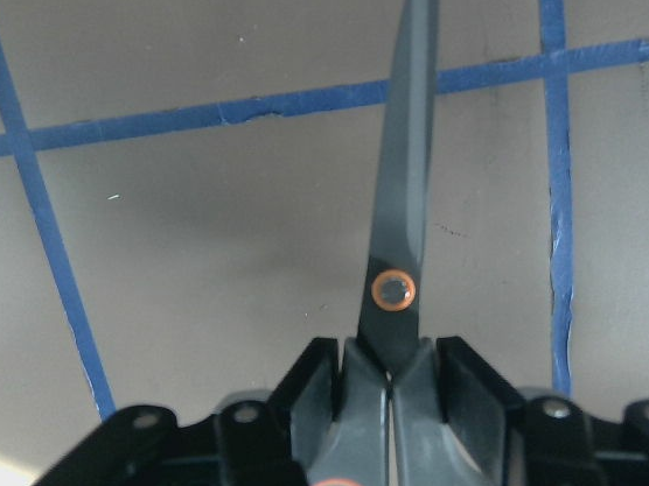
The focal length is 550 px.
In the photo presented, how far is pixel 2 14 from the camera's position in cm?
23.3

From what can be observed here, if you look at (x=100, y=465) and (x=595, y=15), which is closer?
(x=100, y=465)

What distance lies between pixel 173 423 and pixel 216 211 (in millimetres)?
161

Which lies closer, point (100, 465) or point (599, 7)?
point (100, 465)

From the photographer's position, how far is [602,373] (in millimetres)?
278

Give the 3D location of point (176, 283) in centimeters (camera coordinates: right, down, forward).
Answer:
(-7.2, 2.0, 27.1)

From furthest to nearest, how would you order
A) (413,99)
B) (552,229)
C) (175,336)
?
(175,336)
(552,229)
(413,99)

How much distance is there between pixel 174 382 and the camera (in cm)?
28.9

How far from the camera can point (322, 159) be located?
24.7 centimetres

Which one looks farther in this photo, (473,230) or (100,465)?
(473,230)

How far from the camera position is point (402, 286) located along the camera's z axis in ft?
0.45

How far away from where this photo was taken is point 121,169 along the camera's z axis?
0.829 feet

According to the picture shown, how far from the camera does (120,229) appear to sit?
262 millimetres

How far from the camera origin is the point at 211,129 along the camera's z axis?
0.24 meters

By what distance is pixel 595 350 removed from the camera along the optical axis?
0.27 m

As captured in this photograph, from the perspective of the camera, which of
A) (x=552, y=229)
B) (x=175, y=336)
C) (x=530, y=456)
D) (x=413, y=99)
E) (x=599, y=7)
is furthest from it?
(x=175, y=336)

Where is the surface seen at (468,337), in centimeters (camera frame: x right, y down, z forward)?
(7.3, 4.8, 27.4)

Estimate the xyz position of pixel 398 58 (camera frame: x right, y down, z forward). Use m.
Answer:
(0.019, -0.046, 0.135)

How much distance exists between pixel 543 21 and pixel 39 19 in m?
0.21

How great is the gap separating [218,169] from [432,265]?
11.0cm

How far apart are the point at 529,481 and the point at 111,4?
234mm

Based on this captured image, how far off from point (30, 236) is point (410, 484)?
8.56 inches

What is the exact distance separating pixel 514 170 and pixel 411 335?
13.8cm
